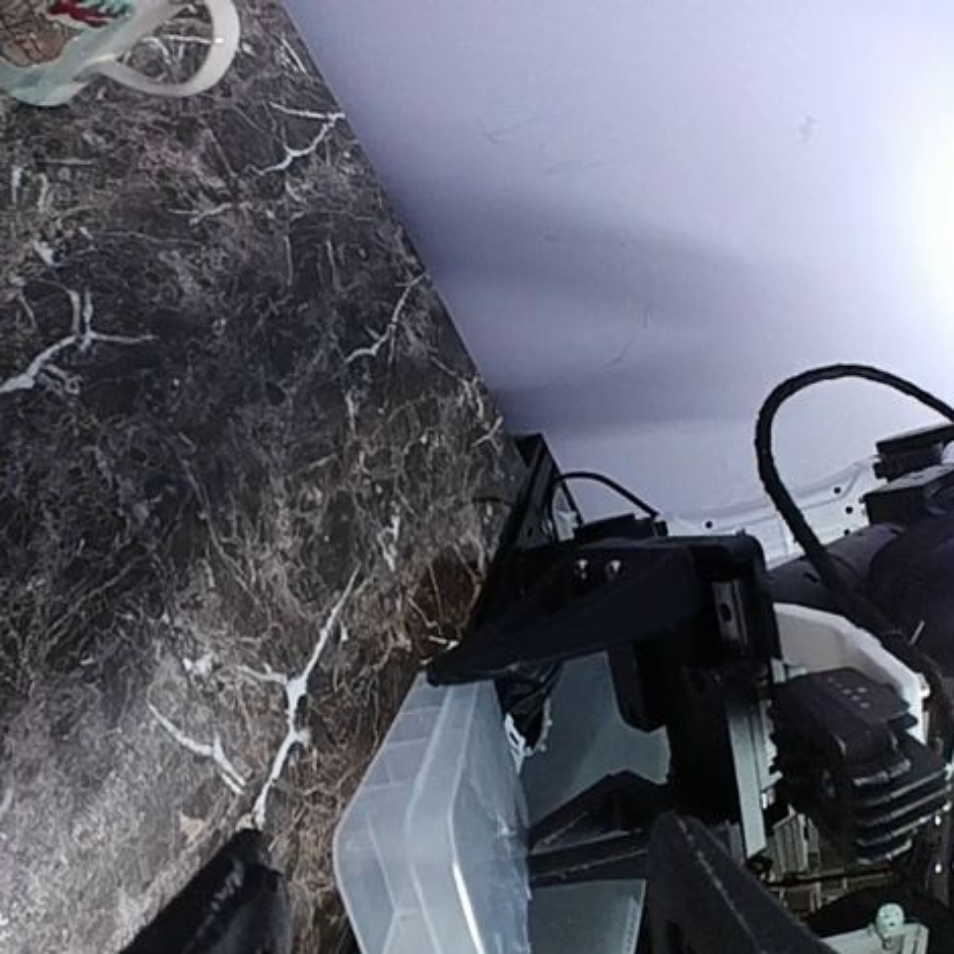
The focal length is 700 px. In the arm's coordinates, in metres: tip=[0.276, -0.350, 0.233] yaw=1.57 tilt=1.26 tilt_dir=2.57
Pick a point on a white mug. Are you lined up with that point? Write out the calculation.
White mug: pixel (39, 49)
Where the gripper would land if lowered vertically: (333, 856)
Offset right in the image ≈ -0.102 m
Offset up in the image ≈ 0.312 m
Image right, in the arm's axes = (cos(yaw), sin(yaw)) = (cos(1.57), sin(1.57)) = (0.001, 1.000)
Image up, in the arm's axes = (-sin(yaw), cos(yaw)) = (-1.000, 0.001)
Move = offset right × image right + offset up × image up = -0.102 × (0.001, 1.000) + 0.312 × (-1.000, 0.001) = (-0.312, -0.102) m
Goal = tip + move = (0.276, -0.350) + (-0.312, -0.102) = (-0.036, -0.452) m
Length of the move = √((-0.312)² + (-0.102)²) = 0.328 m
Lined up (within 0.02 m)? 0.328 ≥ 0.02, so no
